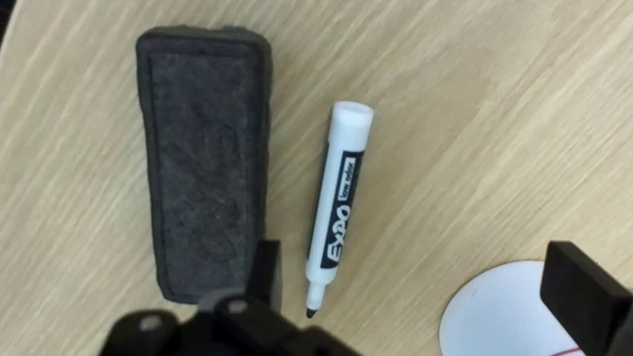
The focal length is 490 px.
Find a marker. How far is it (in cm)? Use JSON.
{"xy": [352, 118], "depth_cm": 20.8}
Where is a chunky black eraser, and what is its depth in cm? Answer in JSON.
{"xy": [201, 67], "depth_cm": 18.3}
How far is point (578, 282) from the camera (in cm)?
13.7
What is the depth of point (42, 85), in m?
0.210
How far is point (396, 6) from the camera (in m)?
0.206
